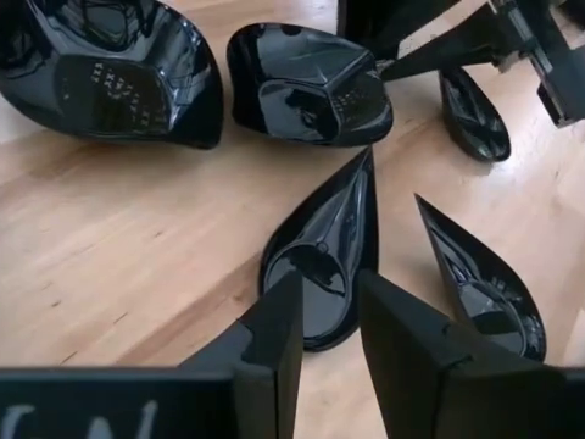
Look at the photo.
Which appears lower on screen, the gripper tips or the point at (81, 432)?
the point at (81, 432)
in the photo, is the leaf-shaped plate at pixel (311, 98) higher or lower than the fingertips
higher
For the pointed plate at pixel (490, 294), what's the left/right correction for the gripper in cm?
right by 8.3 cm
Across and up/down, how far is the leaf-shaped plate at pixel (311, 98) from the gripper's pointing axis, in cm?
left by 0.3 cm; up by 4.7 cm
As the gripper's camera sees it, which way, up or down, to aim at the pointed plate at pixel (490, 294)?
down
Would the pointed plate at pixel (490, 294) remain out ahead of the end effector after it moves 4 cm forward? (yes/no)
yes
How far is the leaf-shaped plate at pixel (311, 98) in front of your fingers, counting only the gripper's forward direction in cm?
11.4 cm
